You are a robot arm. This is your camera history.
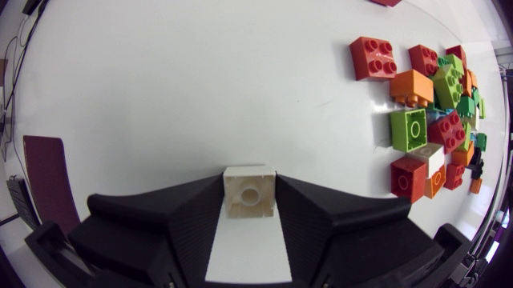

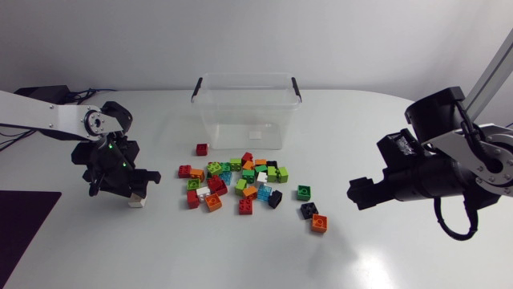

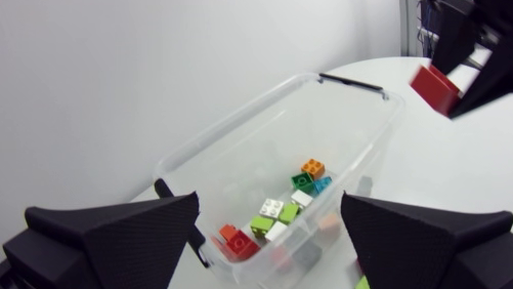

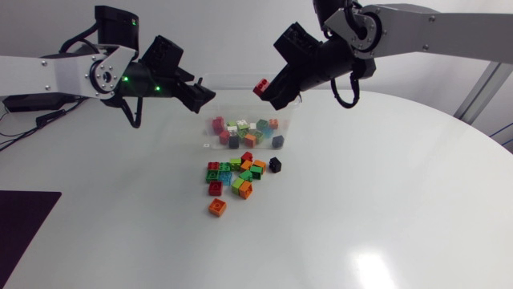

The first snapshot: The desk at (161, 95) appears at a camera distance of 12.6 cm.
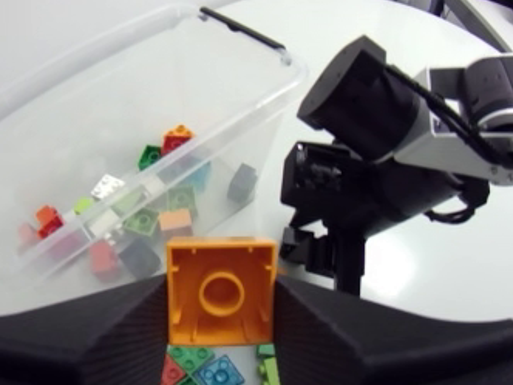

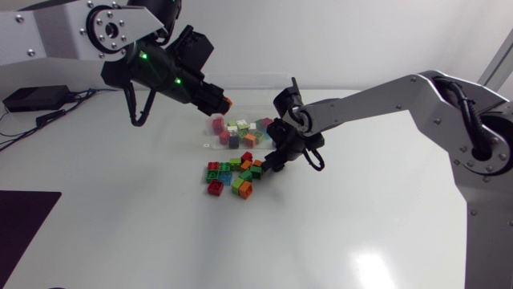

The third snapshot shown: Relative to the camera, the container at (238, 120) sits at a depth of 31.5 cm.
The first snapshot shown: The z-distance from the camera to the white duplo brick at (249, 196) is 10.0 cm.
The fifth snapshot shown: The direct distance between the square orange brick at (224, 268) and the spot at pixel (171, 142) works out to 33.0 cm.
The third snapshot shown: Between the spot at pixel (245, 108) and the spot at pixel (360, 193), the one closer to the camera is the spot at pixel (360, 193).
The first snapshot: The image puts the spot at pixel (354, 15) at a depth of 11.7 cm.
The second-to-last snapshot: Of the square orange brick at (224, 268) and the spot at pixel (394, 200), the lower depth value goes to the square orange brick at (224, 268).
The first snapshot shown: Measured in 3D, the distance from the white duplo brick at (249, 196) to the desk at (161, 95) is 9.7 cm.
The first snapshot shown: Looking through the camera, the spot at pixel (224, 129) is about 12.6 cm away.
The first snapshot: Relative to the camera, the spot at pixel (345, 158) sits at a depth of 12.5 cm.
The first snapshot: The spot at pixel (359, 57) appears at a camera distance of 11.1 cm.
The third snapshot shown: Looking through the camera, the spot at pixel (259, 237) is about 33.7 cm away.
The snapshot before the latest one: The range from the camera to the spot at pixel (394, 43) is 63.8 cm.
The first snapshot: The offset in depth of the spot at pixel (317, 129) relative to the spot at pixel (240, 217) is 2.3 cm.
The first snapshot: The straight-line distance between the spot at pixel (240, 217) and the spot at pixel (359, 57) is 14.0 cm.
